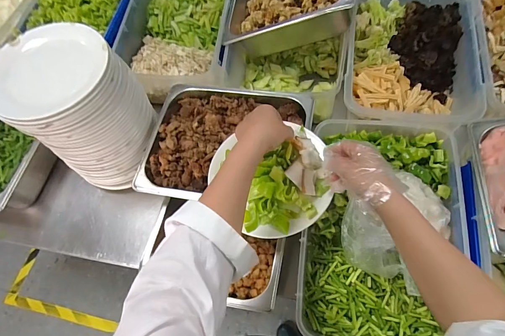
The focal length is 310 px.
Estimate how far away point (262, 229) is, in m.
0.500
